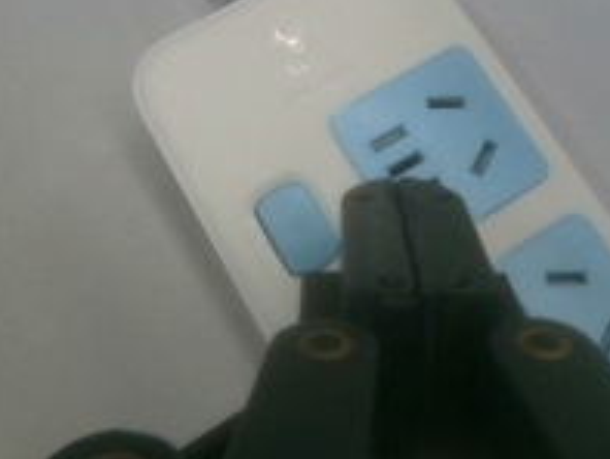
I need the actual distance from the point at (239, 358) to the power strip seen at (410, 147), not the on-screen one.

approximately 6 cm

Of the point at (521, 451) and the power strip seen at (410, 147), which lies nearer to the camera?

the point at (521, 451)

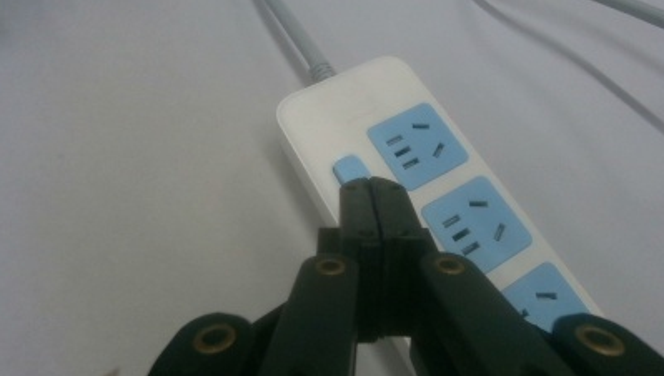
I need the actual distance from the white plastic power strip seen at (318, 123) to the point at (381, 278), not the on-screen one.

approximately 10 cm

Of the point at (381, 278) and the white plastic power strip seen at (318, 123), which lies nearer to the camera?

the point at (381, 278)

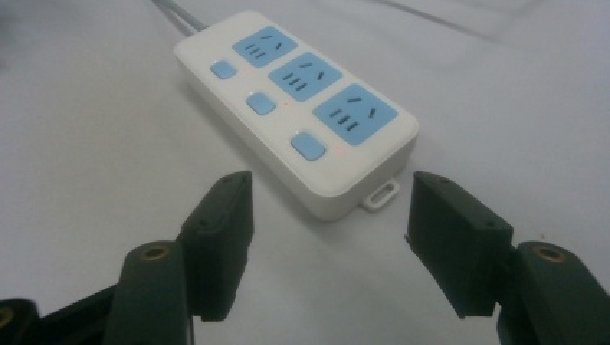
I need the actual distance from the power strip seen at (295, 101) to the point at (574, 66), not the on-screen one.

approximately 20 cm

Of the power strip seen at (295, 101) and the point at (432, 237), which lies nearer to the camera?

the point at (432, 237)

